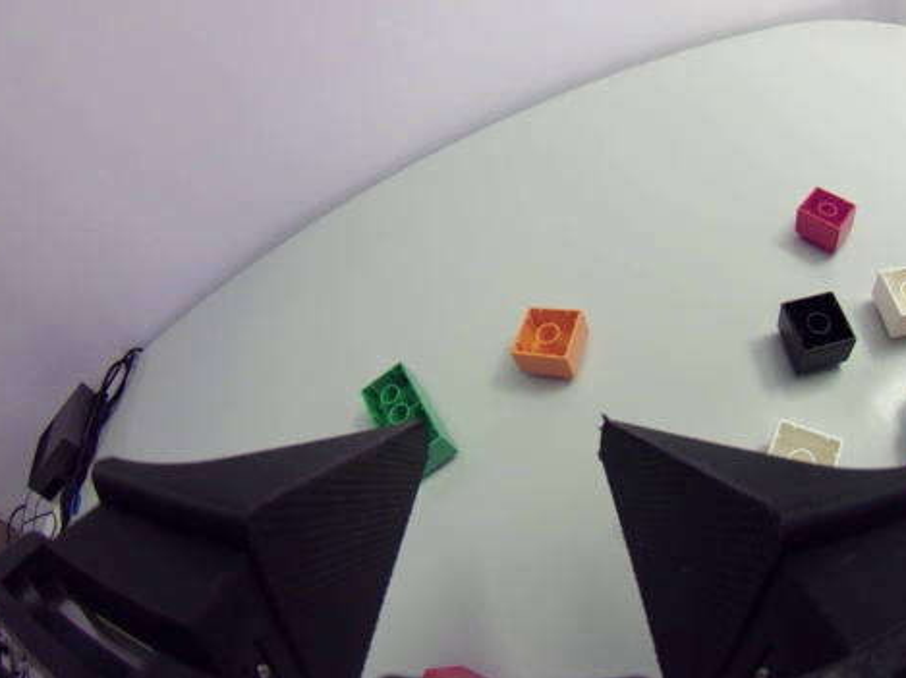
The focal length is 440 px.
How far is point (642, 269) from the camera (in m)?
0.264
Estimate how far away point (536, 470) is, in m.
0.206
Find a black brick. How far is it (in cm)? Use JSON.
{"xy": [816, 331], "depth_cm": 17.2}
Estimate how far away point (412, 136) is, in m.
0.484
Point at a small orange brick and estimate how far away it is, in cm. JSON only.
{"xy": [547, 340], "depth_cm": 23.8}
